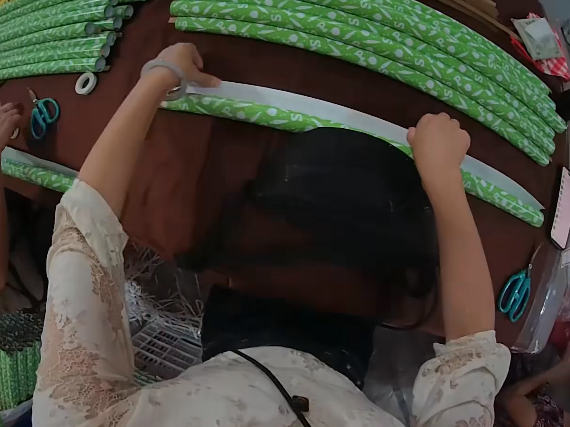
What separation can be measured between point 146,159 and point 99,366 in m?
0.33

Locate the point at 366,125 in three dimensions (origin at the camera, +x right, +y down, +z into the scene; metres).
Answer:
(0.117, -0.125, 0.383)

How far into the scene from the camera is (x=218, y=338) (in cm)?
48.4

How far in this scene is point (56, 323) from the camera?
0.534 ft

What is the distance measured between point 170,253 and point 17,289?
504 mm

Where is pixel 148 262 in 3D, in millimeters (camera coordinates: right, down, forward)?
(-602, 213, 1161)

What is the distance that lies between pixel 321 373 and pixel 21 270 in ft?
2.61

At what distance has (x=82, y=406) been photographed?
12.4 cm

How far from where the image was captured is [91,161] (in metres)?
0.25

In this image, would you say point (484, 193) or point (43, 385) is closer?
point (43, 385)

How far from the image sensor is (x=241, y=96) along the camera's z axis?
1.263 feet

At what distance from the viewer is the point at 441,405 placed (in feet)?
0.70

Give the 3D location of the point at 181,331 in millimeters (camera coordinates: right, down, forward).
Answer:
(-468, 542, 1175)

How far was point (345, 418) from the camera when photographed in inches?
8.61

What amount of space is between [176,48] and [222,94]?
3.80 inches

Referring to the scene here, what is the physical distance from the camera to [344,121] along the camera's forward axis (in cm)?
38.1

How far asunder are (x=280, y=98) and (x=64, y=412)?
1.432 ft

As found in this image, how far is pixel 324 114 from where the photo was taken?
381 millimetres

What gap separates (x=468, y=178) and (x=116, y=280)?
1.568 feet
